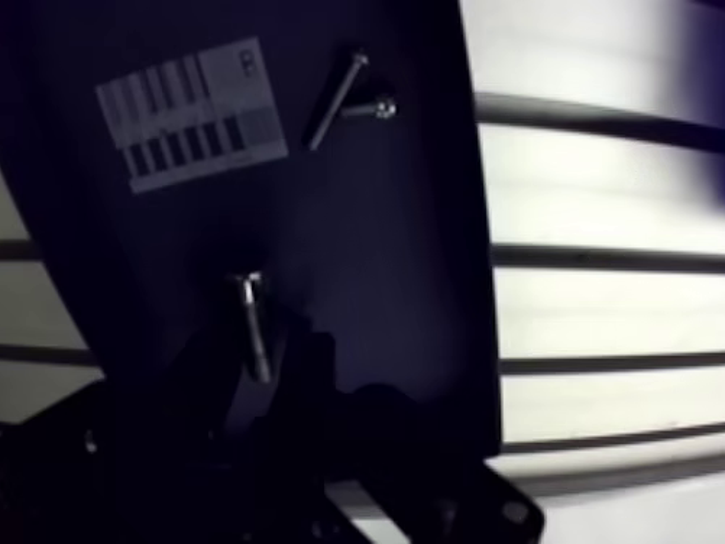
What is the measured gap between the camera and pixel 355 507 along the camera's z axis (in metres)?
0.24

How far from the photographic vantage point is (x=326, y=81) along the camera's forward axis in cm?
14.5

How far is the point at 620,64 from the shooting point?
14.9 cm

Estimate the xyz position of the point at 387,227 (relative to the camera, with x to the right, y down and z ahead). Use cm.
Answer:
(0.7, -1.3, 17.0)

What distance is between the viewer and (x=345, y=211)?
167 millimetres

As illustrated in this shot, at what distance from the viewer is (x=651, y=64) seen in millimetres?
149

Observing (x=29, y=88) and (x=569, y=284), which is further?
(x=569, y=284)

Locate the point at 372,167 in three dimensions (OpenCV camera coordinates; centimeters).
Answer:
(0.3, -3.0, 15.9)

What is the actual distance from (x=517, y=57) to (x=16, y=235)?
178 mm

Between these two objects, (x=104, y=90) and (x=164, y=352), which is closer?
(x=104, y=90)

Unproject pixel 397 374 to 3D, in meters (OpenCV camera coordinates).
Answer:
(0.013, 0.037, 0.202)

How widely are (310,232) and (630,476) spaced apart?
0.698 ft

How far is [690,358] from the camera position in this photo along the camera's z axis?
0.22 meters

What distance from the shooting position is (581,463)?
24.7 cm

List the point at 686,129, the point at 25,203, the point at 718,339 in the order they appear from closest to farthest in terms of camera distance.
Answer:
the point at 25,203 → the point at 686,129 → the point at 718,339

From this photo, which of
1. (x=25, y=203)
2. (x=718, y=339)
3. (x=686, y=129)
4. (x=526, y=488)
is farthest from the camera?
(x=526, y=488)

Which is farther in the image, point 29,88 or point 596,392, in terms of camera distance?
point 596,392

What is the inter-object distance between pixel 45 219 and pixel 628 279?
0.20 m

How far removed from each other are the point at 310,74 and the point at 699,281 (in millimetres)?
167

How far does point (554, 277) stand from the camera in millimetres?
189

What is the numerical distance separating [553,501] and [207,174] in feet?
0.71

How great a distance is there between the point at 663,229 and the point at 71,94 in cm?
20.2

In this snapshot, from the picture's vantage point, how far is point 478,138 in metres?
0.13
